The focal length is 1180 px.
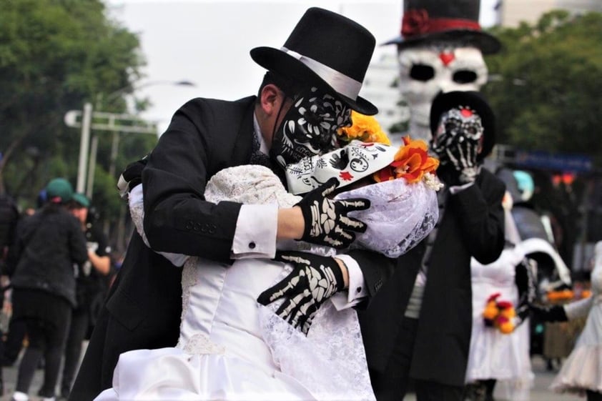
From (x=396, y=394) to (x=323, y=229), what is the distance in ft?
9.56

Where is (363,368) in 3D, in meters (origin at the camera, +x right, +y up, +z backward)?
(0.18, -0.49, -3.42)

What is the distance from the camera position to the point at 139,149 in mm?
70188

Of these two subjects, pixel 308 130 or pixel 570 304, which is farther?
pixel 570 304

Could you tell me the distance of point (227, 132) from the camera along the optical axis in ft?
12.1

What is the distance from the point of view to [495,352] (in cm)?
875

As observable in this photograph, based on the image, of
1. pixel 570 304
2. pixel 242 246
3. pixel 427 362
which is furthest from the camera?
pixel 570 304

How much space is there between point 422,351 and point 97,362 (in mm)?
2627

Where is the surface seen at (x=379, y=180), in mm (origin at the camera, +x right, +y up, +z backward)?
(237, 61, -3564)

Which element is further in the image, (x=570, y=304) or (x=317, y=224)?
(x=570, y=304)

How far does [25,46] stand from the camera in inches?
1248

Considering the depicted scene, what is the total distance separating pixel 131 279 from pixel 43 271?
5.94 metres

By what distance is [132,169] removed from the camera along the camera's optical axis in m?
3.84

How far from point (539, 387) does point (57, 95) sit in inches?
1033

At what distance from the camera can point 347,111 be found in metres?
3.68

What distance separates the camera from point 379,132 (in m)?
4.08

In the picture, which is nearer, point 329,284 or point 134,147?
point 329,284

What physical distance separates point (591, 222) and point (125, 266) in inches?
1809

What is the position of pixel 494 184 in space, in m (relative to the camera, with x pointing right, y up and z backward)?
(1.09, 0.09, -6.63)

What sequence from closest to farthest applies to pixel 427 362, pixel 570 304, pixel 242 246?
pixel 242 246
pixel 427 362
pixel 570 304

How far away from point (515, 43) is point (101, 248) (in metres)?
37.5

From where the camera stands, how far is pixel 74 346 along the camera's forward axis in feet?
34.7

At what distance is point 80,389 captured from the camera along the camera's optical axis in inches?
154
